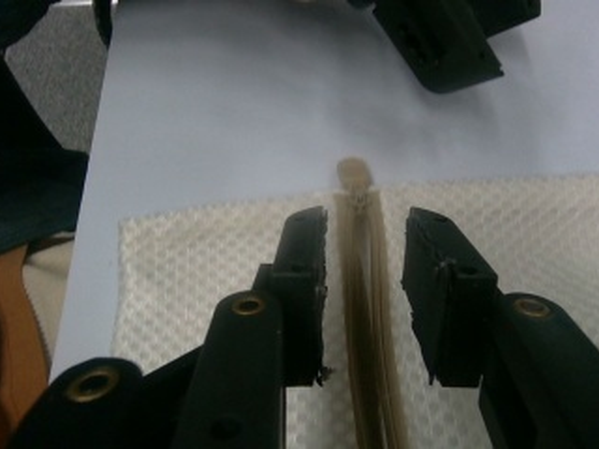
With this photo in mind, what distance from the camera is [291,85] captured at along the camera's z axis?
6.68 inches

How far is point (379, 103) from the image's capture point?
163 mm

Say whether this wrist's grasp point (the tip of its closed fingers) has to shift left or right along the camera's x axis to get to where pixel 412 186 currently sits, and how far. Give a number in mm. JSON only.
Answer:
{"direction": "right", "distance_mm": 25}

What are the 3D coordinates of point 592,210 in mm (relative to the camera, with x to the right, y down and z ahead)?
(101, -5, 134)

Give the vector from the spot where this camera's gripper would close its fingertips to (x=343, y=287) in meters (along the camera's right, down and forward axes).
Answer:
(-0.002, 0.014, 0.020)

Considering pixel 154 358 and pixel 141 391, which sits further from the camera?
pixel 154 358

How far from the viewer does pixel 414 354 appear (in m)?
0.12

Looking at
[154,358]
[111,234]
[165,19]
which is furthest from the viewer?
[165,19]

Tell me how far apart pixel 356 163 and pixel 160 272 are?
0.08 meters

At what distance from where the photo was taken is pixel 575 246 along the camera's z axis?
0.13 meters

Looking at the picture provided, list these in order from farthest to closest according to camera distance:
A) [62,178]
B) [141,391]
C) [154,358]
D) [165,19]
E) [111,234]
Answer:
[62,178]
[165,19]
[111,234]
[154,358]
[141,391]

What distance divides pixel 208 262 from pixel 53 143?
30.6cm

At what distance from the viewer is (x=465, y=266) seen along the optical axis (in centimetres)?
6.9

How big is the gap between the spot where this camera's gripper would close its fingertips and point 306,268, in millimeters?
39

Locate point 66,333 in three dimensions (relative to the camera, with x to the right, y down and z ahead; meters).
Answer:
(-0.077, 0.036, 0.139)

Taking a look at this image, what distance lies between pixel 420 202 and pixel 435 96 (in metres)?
0.05

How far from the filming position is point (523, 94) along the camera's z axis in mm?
158

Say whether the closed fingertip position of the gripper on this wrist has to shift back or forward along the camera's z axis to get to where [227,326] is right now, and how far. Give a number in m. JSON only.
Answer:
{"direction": "back", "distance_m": 0.045}

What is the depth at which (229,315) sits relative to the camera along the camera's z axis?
69 millimetres

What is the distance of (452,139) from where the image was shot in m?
0.15

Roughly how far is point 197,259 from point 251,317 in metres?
0.07

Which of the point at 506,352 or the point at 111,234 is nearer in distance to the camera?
the point at 506,352

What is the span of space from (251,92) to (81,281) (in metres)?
0.10

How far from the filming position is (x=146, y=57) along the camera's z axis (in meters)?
0.18

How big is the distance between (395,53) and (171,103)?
0.318ft

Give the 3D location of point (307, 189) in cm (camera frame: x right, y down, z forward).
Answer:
(0.3, -1.3, 15.1)

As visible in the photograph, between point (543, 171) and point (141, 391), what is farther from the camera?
point (543, 171)
